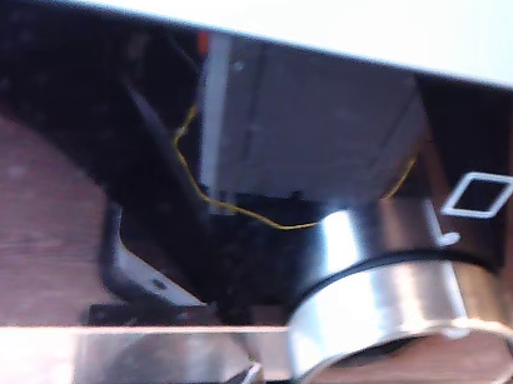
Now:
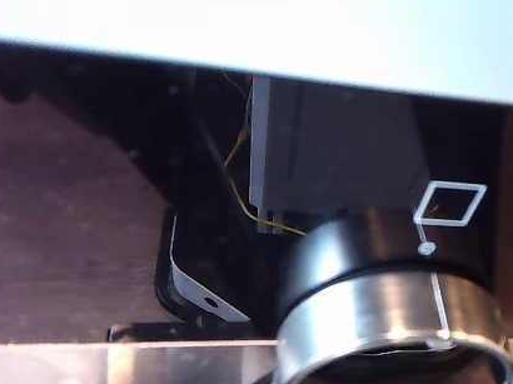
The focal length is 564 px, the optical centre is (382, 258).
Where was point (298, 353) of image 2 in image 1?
[315, 342]
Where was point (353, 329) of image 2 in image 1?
[374, 320]
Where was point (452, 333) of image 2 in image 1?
[470, 322]
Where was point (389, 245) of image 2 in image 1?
[405, 236]
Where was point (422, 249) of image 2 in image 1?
[444, 239]
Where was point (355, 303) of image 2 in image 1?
[373, 294]
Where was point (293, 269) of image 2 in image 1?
[305, 258]
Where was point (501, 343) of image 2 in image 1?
out of view
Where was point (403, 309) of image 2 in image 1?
[420, 299]
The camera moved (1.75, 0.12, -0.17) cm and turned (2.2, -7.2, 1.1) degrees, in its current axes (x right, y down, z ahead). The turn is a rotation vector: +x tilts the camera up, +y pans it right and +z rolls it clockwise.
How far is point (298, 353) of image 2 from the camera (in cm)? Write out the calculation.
Match in image 1: (315, 342)
Lens distortion: small
Corrected for the turn = (315, 342) rotated by (-2.2, 7.2, -1.1) degrees = (388, 364)
Parallax in x = 388 - 298 = 90 px
Pixels from centre = 388 - 382 = 6 px
Depth = (focal length * move right - pixels from centre * move ahead) / parallax = (564 * 1.75 - 6 * (-0.17)) / 90 = (987 - (-1.02)) / 90 = 988.02 / 90 = 11.0 cm
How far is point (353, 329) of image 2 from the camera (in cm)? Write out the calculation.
Match in image 1: (374, 320)
Lens distortion: small
Corrected for the turn = (374, 320) rotated by (-2.2, 7.2, -1.1) degrees = (447, 342)
Parallax in x = 447 - 353 = 94 px
Pixels from centre = 447 - 382 = 65 px
Depth = (focal length * move right - pixels from centre * move ahead) / parallax = (564 * 1.75 - 65 * (-0.17)) / 94 = (987 - (-11.05)) / 94 = 998.05 / 94 = 10.6 cm
